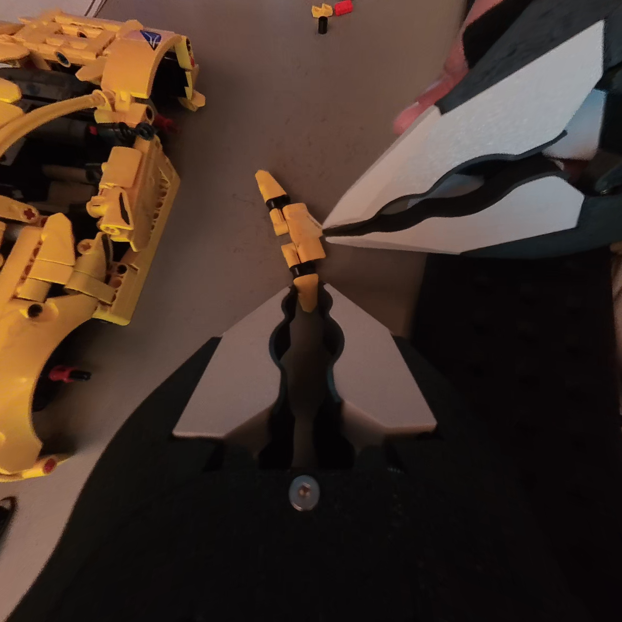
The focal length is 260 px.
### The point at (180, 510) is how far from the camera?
4.7 centimeters.

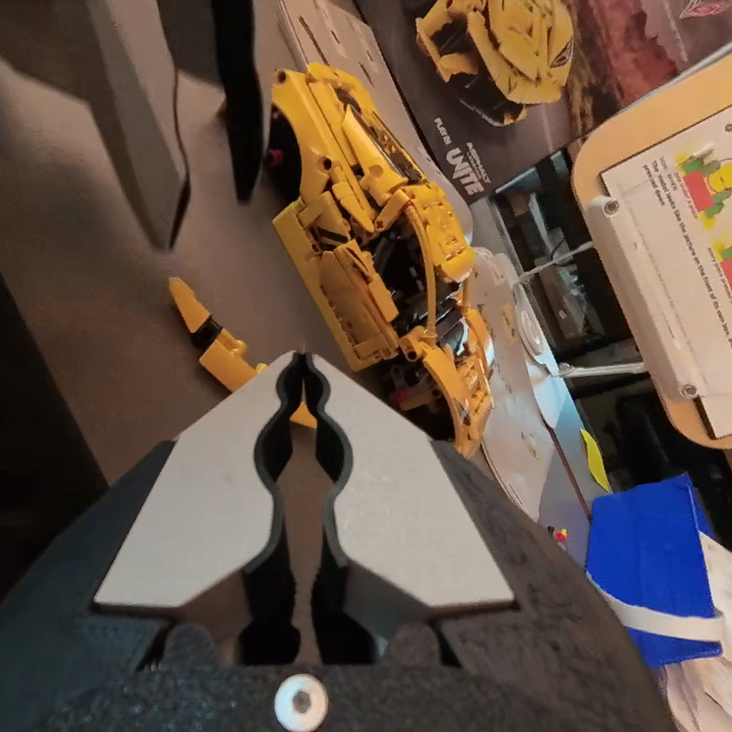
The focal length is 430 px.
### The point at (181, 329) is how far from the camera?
18.0 centimeters.

